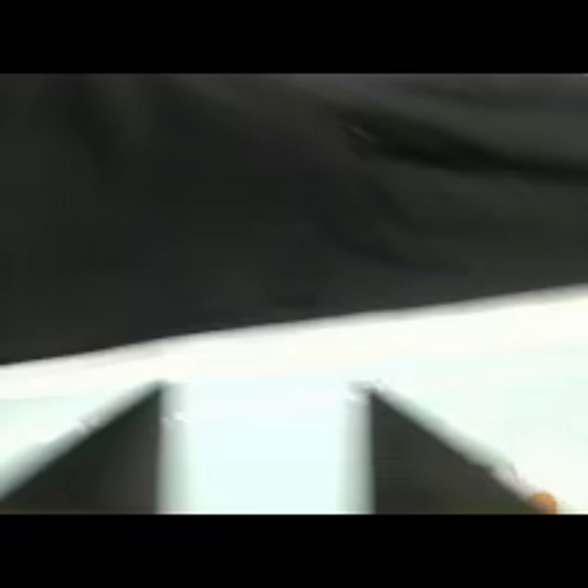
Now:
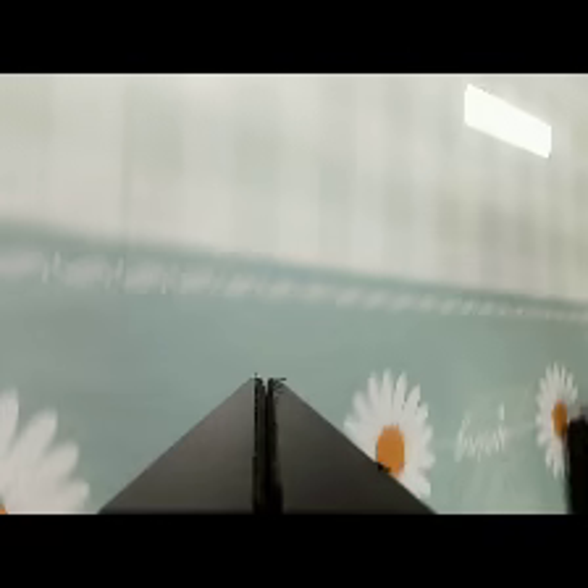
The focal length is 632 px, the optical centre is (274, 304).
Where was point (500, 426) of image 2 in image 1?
out of view
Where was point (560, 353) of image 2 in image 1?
out of view
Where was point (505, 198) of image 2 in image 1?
out of view
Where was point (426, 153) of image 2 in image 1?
out of view
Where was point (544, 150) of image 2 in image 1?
out of view
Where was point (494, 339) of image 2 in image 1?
out of view
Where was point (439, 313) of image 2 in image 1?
out of view
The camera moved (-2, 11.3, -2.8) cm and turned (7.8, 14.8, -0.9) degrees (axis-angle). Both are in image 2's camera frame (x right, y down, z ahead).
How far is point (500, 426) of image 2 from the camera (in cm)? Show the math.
Match in image 1: out of view, so can't triangulate
Estimated depth ≈ 59.8 cm
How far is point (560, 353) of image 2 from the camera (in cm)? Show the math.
Match in image 1: out of view, so can't triangulate
Estimated depth ≈ 70.3 cm
